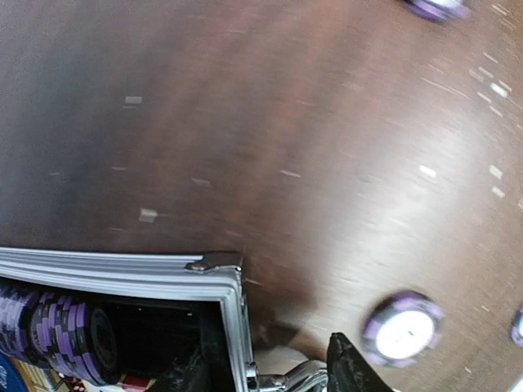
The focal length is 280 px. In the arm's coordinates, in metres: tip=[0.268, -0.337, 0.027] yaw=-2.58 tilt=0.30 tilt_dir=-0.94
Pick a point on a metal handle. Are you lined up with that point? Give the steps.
Metal handle: at (286, 380)
Going straight down, the gripper lands at: (272, 320)
Error right in the picture ≈ 0.006 m
Error up in the picture ≈ -0.024 m
Picture right, in the arm's axes = (cos(yaw), sin(yaw)) = (cos(-2.58), sin(-2.58)) = (-0.846, -0.533)
Picture up, in the arm's axes = (-sin(yaw), cos(yaw)) = (0.533, -0.846)
Move = error right * picture right + error up * picture up = 0.006 * (-0.846, -0.533) + (-0.024) * (0.533, -0.846) = (-0.018, 0.017) m
Goal = tip + move = (0.268, -0.337) + (-0.018, 0.017) = (0.250, -0.320) m
Length of the move = sqrt((-0.018)^2 + 0.017^2) = 0.025 m
Lined up (within 0.02 m)? 0.025 >= 0.02, so no
